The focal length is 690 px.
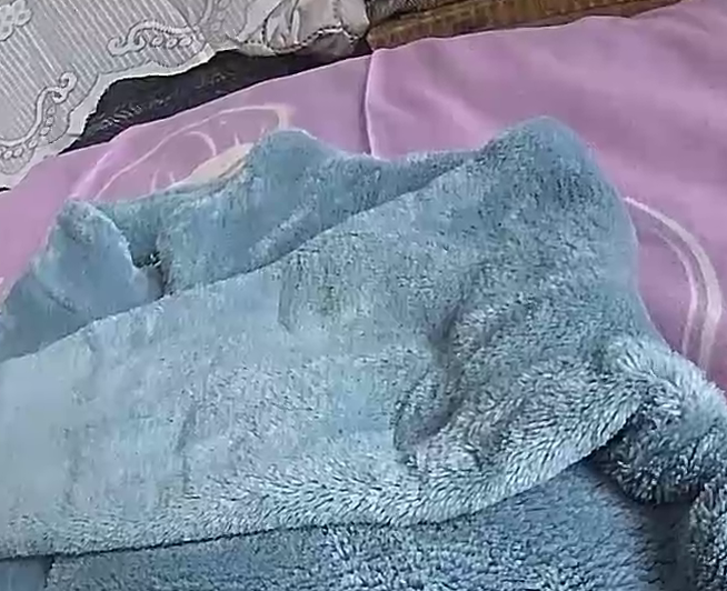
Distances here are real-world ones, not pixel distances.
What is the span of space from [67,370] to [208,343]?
0.059 meters

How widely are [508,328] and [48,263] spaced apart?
0.245 meters

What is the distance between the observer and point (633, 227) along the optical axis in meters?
0.199

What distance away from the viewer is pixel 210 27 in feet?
1.955

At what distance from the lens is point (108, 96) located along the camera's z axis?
0.646 metres

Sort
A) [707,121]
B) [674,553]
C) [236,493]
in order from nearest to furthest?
[674,553] → [236,493] → [707,121]

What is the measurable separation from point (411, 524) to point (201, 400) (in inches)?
3.28

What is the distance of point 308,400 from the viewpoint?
0.566ft

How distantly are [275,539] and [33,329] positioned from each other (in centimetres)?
21.4

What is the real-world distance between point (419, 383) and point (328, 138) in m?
0.215

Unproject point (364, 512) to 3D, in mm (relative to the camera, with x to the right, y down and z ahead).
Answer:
(0, 44, 135)

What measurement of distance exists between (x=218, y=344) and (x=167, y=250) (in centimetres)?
9.5

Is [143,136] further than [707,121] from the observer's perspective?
Yes

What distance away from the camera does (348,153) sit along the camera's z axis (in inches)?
12.41

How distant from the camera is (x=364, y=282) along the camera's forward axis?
21.3 centimetres

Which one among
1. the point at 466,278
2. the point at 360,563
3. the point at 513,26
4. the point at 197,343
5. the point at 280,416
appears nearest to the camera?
the point at 360,563

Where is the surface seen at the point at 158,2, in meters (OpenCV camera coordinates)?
(-0.180, -0.289, 0.592)

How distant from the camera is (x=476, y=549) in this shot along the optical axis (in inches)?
4.76

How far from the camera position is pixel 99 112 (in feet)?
2.155

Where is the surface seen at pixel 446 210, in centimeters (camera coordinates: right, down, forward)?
(2.7, -2.9, 22.4)

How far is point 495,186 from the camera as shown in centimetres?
22.4

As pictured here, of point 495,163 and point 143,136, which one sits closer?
point 495,163
